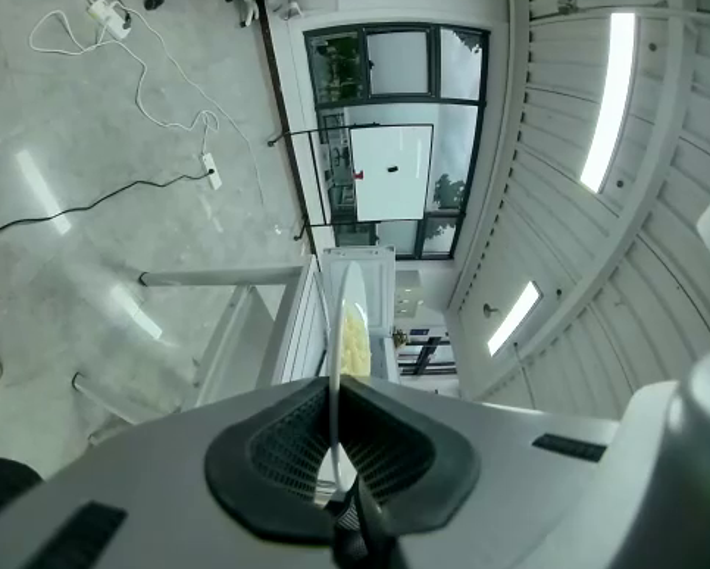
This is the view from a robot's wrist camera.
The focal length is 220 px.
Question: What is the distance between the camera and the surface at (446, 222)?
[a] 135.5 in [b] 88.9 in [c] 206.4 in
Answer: a

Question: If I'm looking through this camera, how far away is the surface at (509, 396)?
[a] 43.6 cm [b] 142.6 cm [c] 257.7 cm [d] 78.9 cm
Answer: c

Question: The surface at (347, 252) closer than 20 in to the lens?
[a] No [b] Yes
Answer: a

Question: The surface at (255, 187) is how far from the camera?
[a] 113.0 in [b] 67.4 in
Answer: b

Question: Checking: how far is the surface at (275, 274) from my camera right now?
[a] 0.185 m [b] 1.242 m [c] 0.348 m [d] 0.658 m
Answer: d

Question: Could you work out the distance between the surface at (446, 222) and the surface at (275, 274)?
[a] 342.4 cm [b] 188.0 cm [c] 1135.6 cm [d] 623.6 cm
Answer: a

